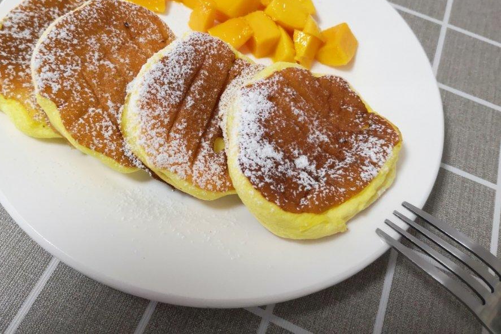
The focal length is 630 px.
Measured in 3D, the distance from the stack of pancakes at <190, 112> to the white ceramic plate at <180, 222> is 6 cm.
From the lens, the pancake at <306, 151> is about 33 cm away.
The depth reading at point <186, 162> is 33 cm.
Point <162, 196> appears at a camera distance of 35 cm.
